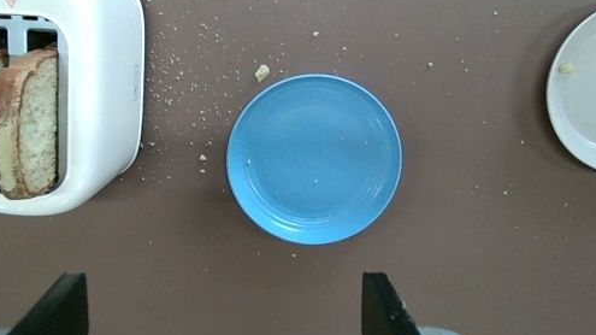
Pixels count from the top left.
Q: Shifting the gripper to the camera's right: is that moving closer to the white toaster at pixel x=15, y=1?
A: no
Q: Sweeping your eyes across from the left edge, would the white toaster at pixel x=15, y=1 be seen after or before the midpoint?
A: before
